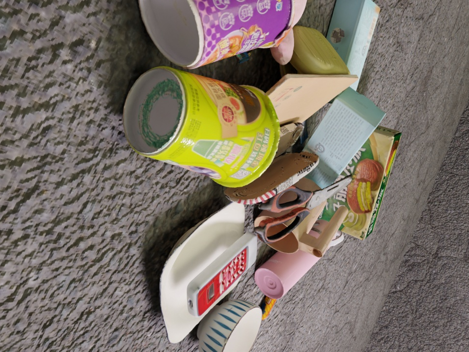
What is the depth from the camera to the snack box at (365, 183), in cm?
95.4
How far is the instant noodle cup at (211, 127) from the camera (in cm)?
43.3
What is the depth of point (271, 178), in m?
0.57
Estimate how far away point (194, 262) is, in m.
0.57
